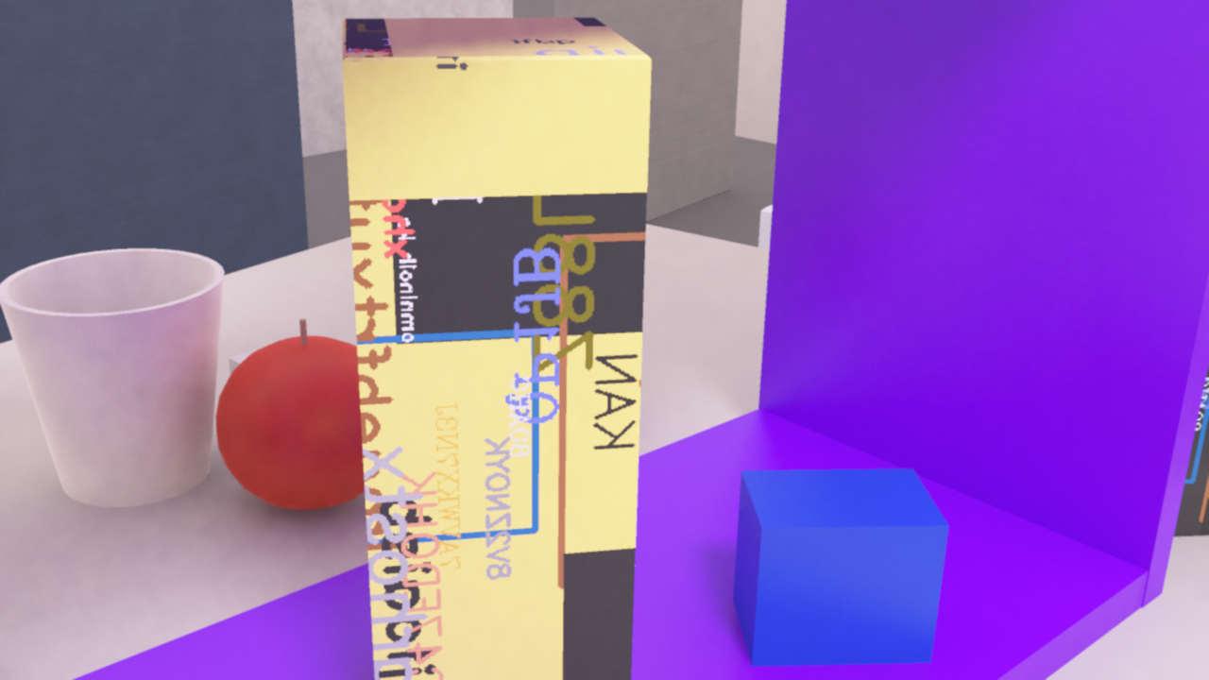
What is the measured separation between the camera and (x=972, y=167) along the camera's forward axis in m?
0.47

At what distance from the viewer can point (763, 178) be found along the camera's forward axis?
403.1 cm

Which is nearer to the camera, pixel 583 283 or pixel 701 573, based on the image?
pixel 583 283

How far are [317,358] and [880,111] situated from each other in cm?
23.4

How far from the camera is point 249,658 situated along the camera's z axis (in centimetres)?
39.3

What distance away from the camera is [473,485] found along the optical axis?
1.002ft

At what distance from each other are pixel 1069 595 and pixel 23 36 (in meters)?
2.02

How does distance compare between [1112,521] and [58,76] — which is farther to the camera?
[58,76]

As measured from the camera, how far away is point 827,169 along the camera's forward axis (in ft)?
1.69

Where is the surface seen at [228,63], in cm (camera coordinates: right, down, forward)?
(-69.4, -51.0, 238.1)

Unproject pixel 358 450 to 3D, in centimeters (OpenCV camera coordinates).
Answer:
(-9.3, 4.2, 48.6)

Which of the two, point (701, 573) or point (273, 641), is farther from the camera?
point (701, 573)

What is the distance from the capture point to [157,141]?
229.3cm

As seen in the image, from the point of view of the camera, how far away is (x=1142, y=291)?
1.411ft

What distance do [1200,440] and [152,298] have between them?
42.6cm

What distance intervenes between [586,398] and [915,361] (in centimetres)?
23.9

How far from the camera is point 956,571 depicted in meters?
0.45
